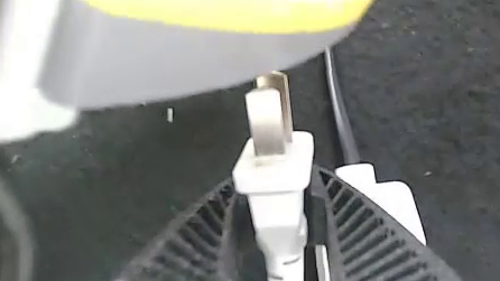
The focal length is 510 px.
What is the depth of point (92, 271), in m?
0.147
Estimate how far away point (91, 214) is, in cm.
15.1
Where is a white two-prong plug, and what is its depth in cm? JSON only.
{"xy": [274, 166], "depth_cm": 10.7}
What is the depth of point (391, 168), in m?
0.164
